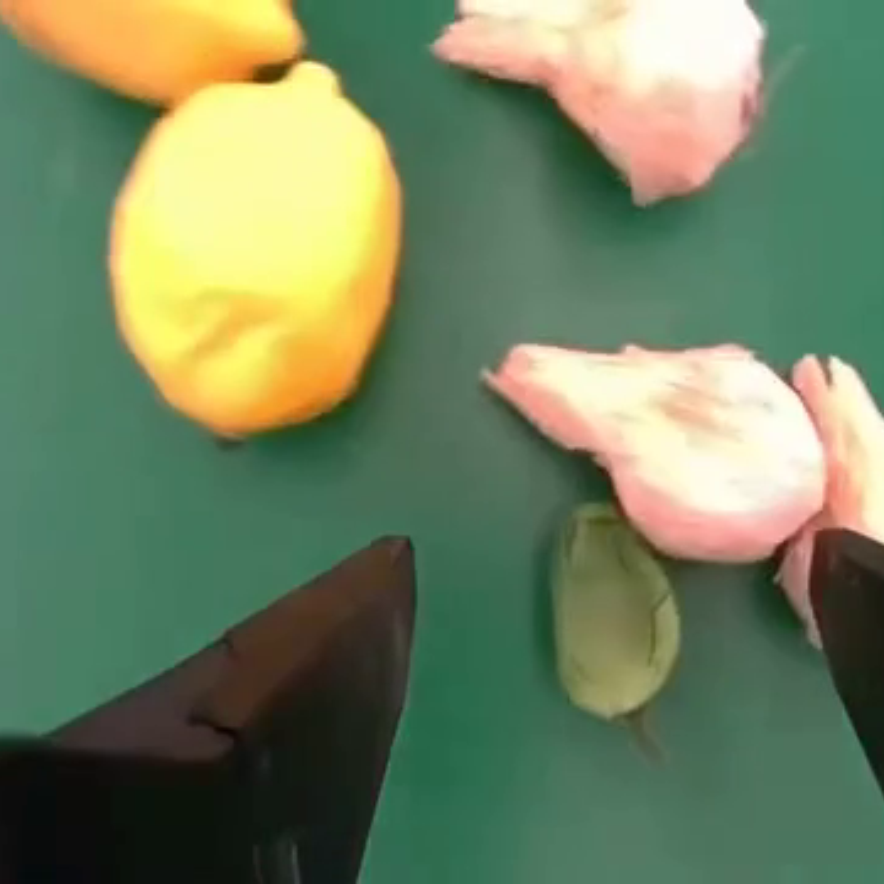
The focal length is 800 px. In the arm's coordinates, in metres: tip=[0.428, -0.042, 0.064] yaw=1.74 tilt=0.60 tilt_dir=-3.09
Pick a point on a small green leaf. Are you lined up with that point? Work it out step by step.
Small green leaf: pixel (615, 615)
Spot straight below the gripper: (547, 598)
Gap right in the image: about 0.015 m
Gap up in the image: about -0.004 m
Image right, in the arm's axes = (cos(yaw), sin(yaw)) = (cos(1.74), sin(1.74)) = (-0.168, 0.986)
Image up, in the arm's axes = (-sin(yaw), cos(yaw)) = (-0.986, -0.168)
Move = gap right * image right + gap up * image up = 0.015 * (-0.168, 0.986) + (-0.004) * (-0.986, -0.168) = (0.001, 0.015) m
Goal = tip + move = (0.428, -0.042) + (0.001, 0.015) = (0.429, -0.027) m
Length of the move = sqrt(0.001^2 + 0.015^2) = 0.015 m
Lined up (within 0.02 m)? 0.015 < 0.02, so yes
